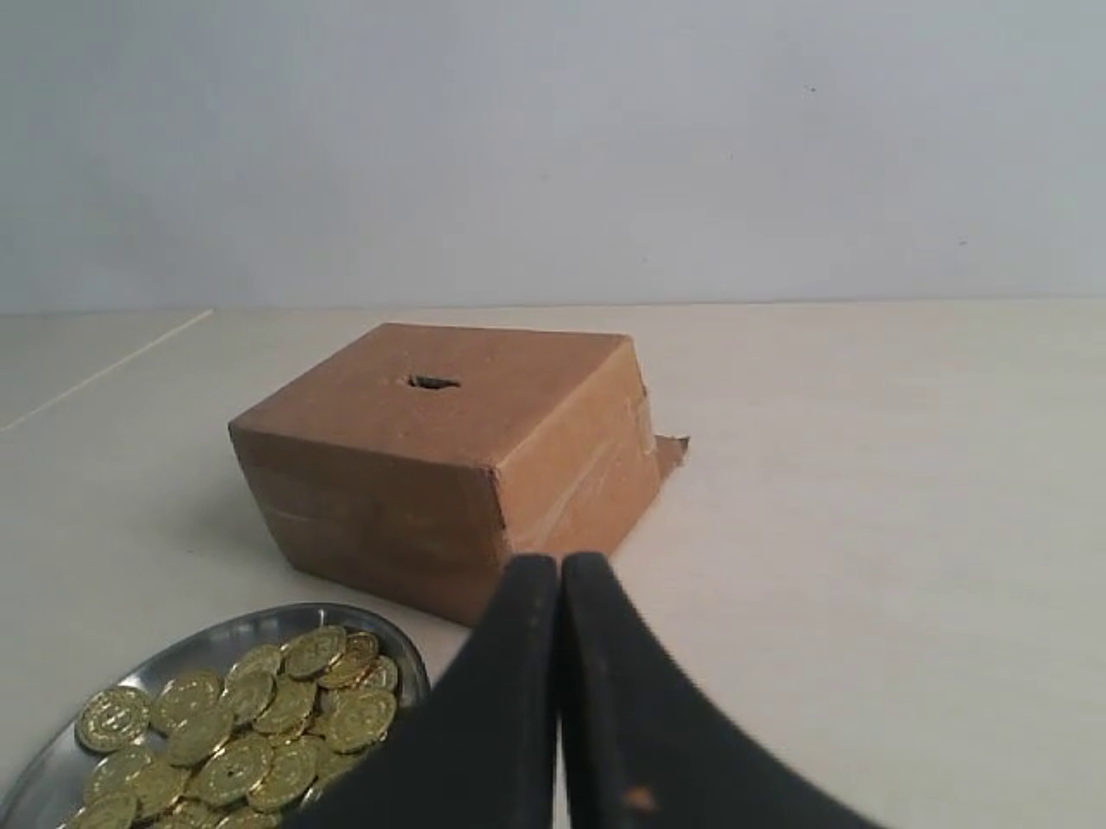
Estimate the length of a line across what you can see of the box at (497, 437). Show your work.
Real span ≈ 24.5 cm
Endpoints: (281, 548), (638, 366)
Span in the image = √((638 − 281)² + (548 − 366)²) = 401 px
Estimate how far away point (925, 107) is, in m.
0.602
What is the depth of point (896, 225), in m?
0.653
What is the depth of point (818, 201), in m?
0.671
